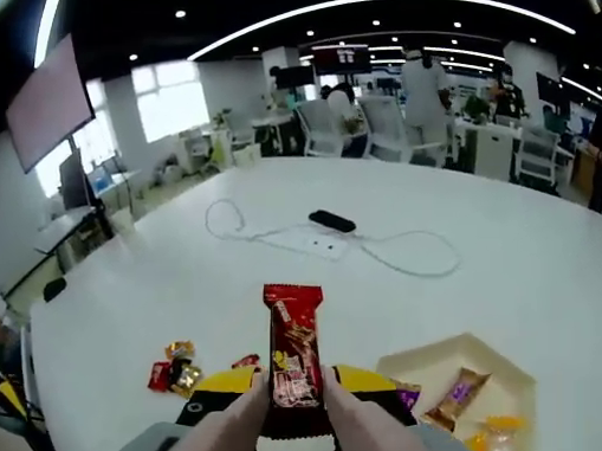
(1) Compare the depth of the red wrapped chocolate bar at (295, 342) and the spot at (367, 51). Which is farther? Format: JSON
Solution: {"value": "spot at (367, 51)"}
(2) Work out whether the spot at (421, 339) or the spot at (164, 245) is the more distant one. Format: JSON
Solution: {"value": "spot at (164, 245)"}
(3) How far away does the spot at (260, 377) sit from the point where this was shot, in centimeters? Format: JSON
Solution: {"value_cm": 8.6}
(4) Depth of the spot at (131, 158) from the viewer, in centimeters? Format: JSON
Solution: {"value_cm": 390.8}
